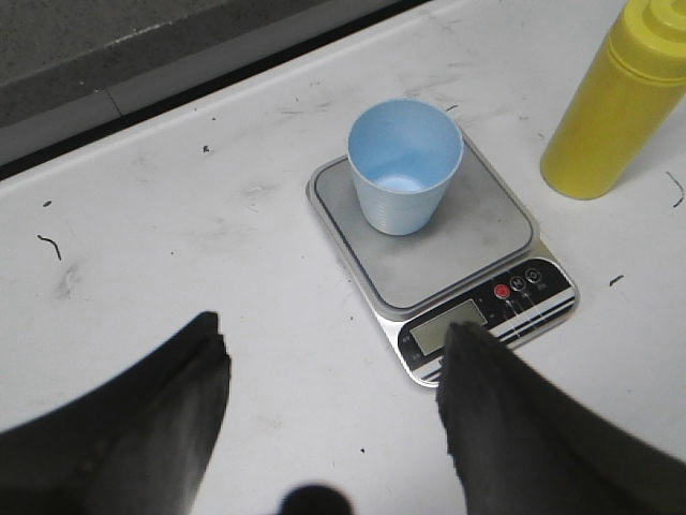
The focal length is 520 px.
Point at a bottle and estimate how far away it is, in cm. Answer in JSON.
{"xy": [632, 86], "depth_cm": 34.3}
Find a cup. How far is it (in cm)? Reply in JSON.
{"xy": [405, 145], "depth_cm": 38.4}
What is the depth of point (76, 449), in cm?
6.6
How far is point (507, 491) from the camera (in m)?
0.087
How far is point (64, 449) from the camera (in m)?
0.066
